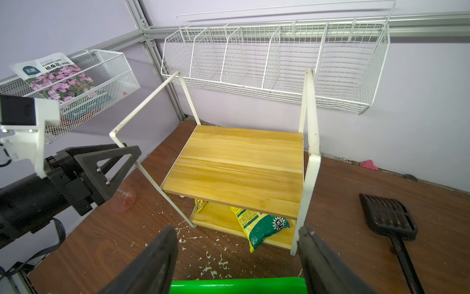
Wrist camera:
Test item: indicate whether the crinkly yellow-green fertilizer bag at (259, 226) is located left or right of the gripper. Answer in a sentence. Relative to the end effector, the crinkly yellow-green fertilizer bag at (259, 226) falls on the right.
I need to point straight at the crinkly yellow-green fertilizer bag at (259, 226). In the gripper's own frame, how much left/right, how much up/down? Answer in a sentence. The sideways and vertical offset from the gripper's axis to the crinkly yellow-green fertilizer bag at (259, 226) is 2.3 inches right and 10.8 inches down.
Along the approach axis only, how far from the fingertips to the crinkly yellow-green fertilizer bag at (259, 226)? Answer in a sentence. Counting only the direction the gripper points, the crinkly yellow-green fertilizer bag at (259, 226) is ahead of the jaw tips by 8.7 inches.
